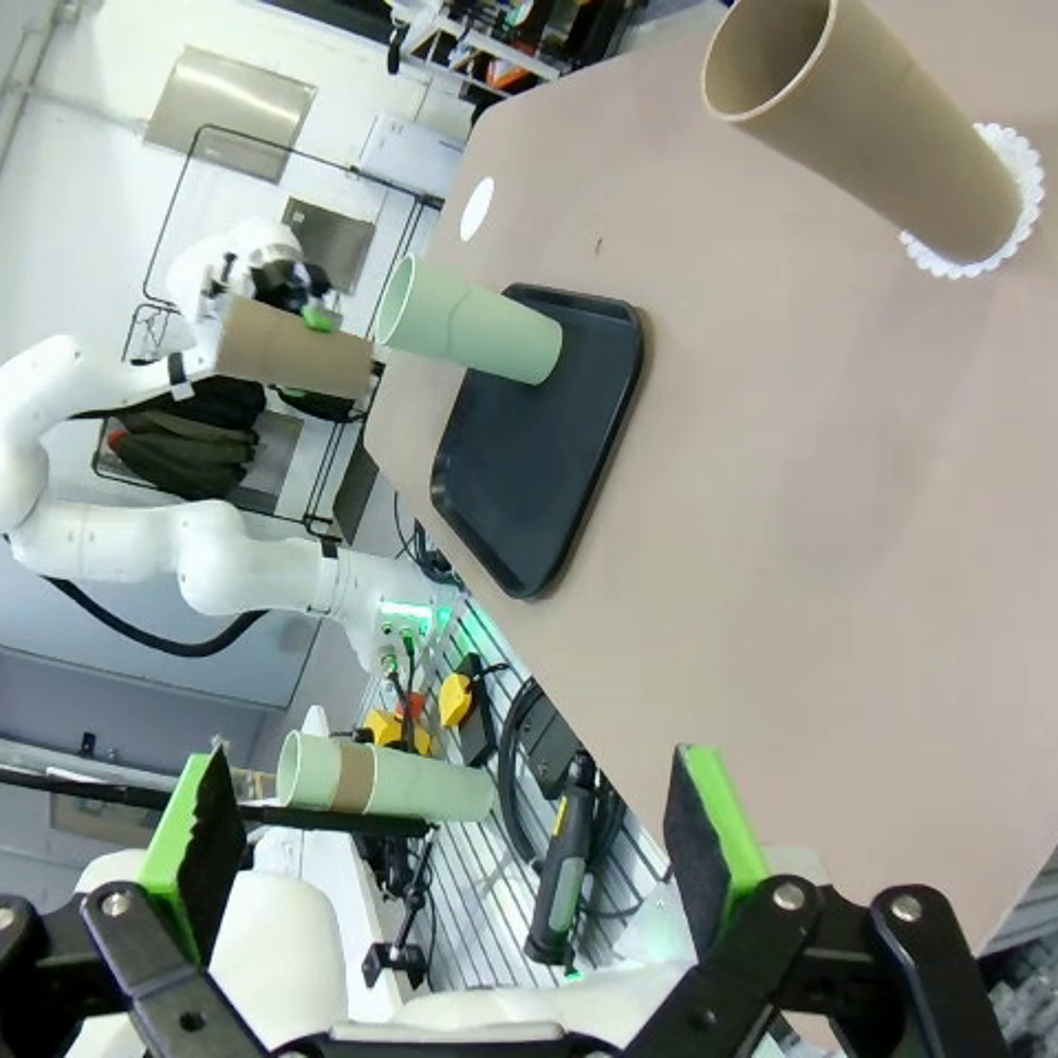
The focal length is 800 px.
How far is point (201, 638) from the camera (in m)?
4.458
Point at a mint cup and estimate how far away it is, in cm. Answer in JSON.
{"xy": [435, 314], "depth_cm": 66.5}
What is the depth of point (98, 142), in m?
3.711
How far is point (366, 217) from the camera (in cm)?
426.1
